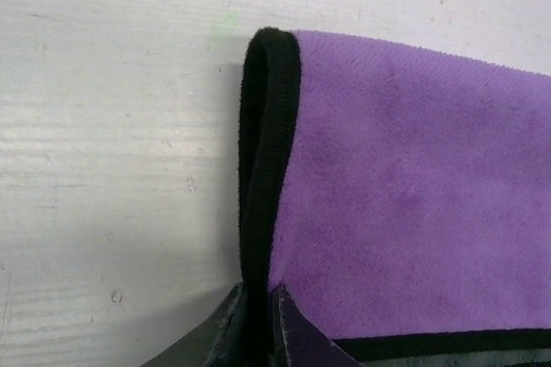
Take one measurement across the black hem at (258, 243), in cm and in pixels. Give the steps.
True size: about 11.9 cm
Endpoints: (249, 363), (275, 29)
Apparent size = sqrt((275 - 249)^2 + (363 - 29)^2) = 335 px
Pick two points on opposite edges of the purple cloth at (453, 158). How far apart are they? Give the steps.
True size: about 11.5 cm
Endpoints: (435, 332), (464, 59)
Apparent size = sqrt((464 - 435)^2 + (332 - 59)^2) = 275 px
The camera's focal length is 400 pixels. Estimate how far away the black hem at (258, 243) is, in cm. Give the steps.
Depth = focal length * true size / apparent size = 400 * 11.9 / 335 = 14.2 cm
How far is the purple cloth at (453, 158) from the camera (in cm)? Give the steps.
Depth = focal length * true size / apparent size = 400 * 11.5 / 275 = 16.7 cm
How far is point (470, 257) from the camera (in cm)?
17.9
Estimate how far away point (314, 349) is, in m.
0.09
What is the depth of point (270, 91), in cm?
13.6
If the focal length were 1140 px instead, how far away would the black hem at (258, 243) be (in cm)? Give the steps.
Depth = focal length * true size / apparent size = 1140 * 11.9 / 335 = 40.5 cm
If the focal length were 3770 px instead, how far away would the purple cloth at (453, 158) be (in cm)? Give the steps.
Depth = focal length * true size / apparent size = 3770 * 11.5 / 275 = 157.7 cm
